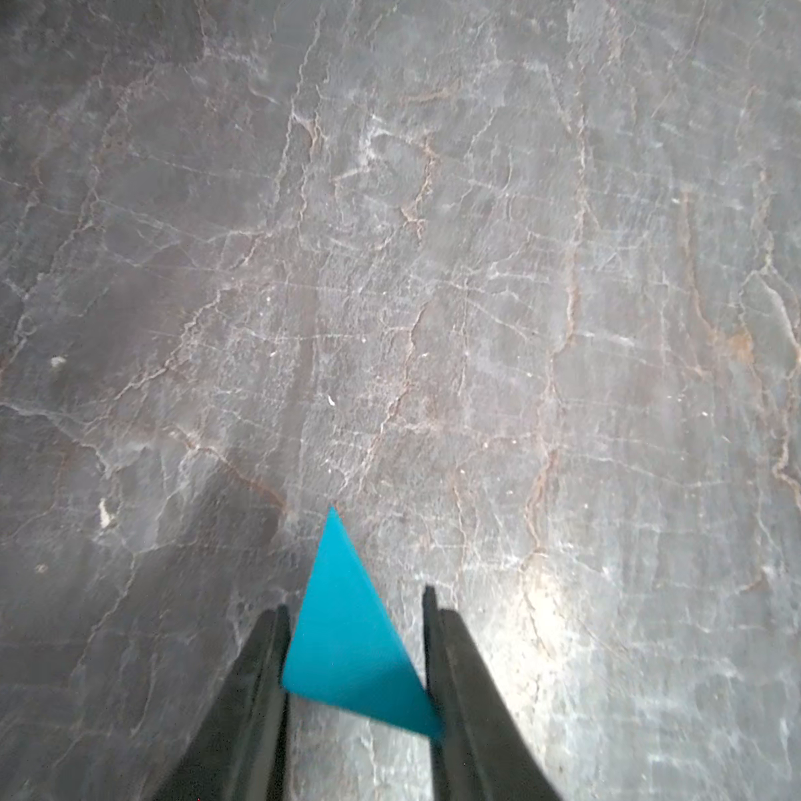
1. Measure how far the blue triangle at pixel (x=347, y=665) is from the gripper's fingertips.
0.7 in
